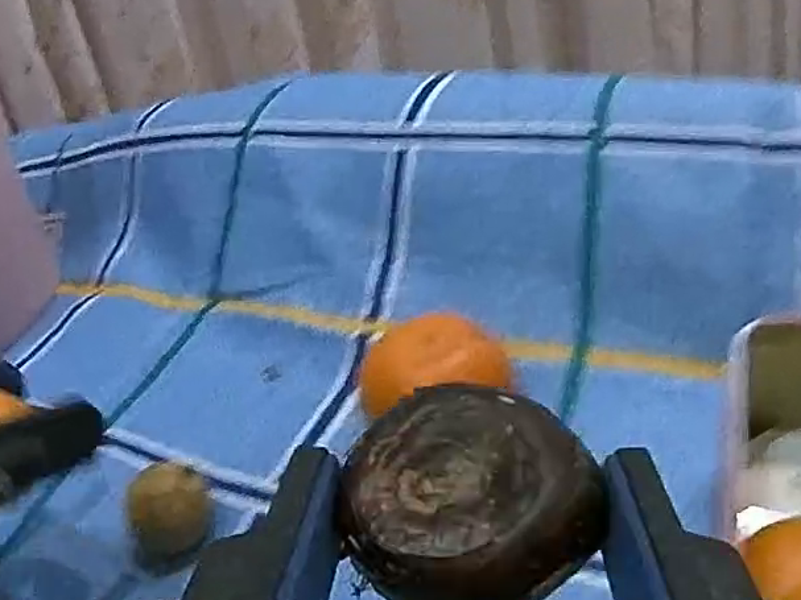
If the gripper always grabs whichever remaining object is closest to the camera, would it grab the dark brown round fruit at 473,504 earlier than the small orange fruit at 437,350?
yes

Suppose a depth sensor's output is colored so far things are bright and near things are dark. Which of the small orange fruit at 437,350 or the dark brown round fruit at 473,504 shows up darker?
the dark brown round fruit

